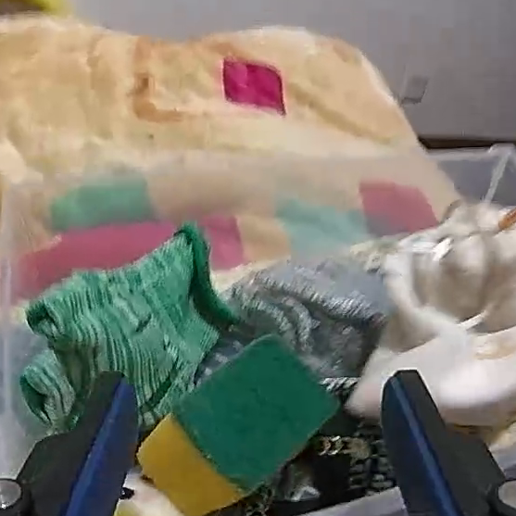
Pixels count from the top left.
Measuring how far the white drawstring pouch is from the green knitted glove, with the tape's end hooked on the white drawstring pouch, which way does the tape run across the photo: right or left?
=> Left.
If the wrist camera rolled 180 degrees about its lens axis, on which side of the green knitted glove would the green-topped yellow sponge appear, left or right?
=> Left.
Which vertical edge of the frame is not the closest one to the white drawstring pouch, right or left?
=> Left.
Suppose the image is a map with north at the bottom. Is the green knitted glove north of the green-topped yellow sponge?
=> No.
Which is nearer to bumping into the top border of the picture: the green-topped yellow sponge or the green knitted glove?
=> The green knitted glove.
